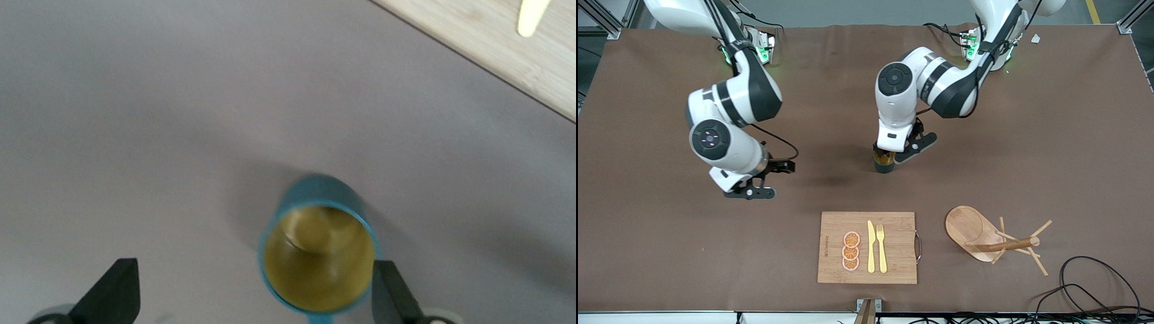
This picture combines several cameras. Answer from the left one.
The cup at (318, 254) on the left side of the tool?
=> no
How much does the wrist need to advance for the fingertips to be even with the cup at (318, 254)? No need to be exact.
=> 19 cm
